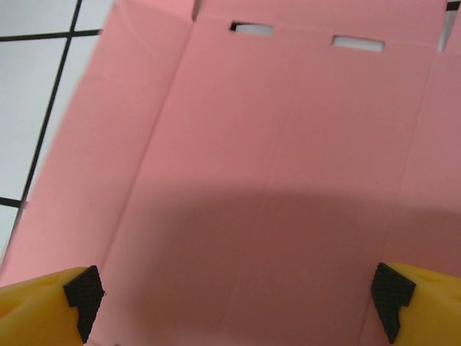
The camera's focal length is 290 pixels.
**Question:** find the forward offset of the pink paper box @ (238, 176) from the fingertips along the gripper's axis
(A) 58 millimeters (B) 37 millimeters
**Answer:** B

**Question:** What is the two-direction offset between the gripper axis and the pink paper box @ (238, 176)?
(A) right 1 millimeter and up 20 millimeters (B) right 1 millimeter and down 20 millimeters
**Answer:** A

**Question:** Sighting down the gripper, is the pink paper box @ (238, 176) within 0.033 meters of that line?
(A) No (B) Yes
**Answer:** B

